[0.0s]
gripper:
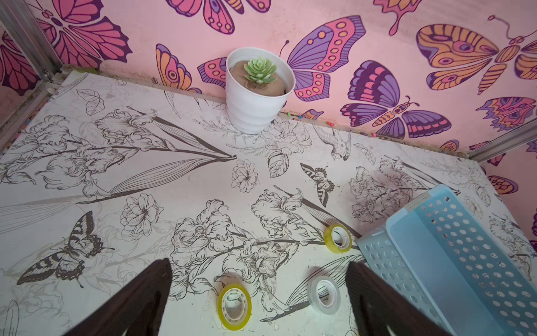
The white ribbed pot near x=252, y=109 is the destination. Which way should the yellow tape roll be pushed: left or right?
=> Left
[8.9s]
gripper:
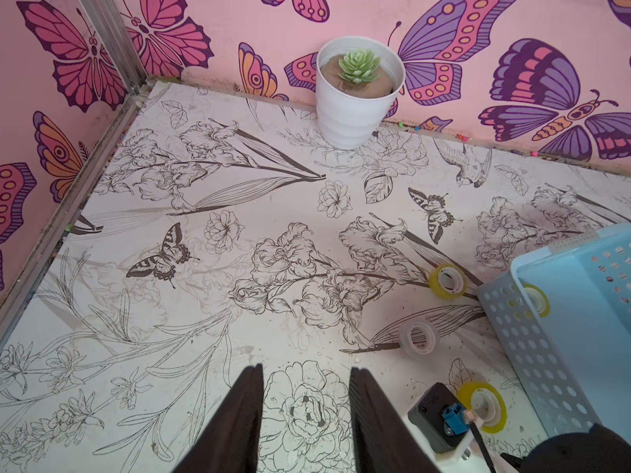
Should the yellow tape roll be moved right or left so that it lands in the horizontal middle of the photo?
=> Left
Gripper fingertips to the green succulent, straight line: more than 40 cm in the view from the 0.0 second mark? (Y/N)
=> N
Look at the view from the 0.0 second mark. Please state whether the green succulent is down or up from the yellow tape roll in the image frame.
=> Up
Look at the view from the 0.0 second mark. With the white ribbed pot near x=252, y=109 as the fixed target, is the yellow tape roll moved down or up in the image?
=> Up
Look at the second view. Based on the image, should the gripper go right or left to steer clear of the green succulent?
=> Left
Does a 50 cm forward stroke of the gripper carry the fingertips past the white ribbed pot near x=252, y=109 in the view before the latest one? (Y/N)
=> Y
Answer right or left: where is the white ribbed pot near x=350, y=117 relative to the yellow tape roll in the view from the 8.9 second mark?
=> Left
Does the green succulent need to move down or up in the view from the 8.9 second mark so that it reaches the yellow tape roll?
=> Down
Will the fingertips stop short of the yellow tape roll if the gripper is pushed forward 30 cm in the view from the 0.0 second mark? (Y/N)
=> N
